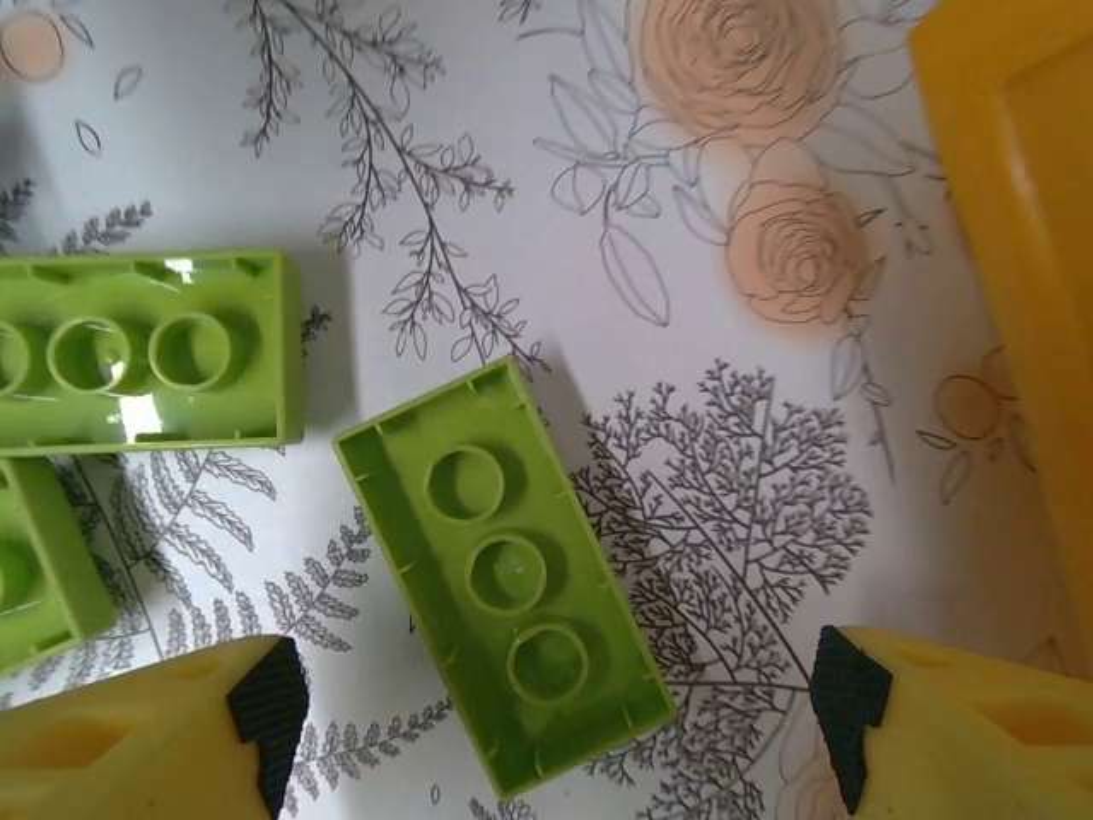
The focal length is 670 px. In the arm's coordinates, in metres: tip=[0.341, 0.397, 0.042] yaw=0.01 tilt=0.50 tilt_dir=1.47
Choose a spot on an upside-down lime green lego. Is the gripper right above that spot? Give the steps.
Upside-down lime green lego: at (504, 573)
Going straight down, the gripper lands at: (553, 633)
Error right in the image: about -0.007 m
Error up in the image: about 0.009 m
Image right, in the arm's axes = (cos(yaw), sin(yaw)) = (cos(0.01), sin(0.01)) = (1.000, 0.010)
Image up, in the arm's axes = (-sin(yaw), cos(yaw)) = (-0.010, 1.000)
Move = error right * image right + error up * image up = -0.007 * (1.000, 0.010) + 0.009 * (-0.010, 1.000) = (-0.007, 0.009) m
Goal = tip + move = (0.341, 0.397) + (-0.007, 0.009) = (0.334, 0.406) m
Distance to move = sqrt((-0.007)^2 + 0.009^2) = 0.011 m
Lined up (within 0.02 m)? 0.011 < 0.02, so yes
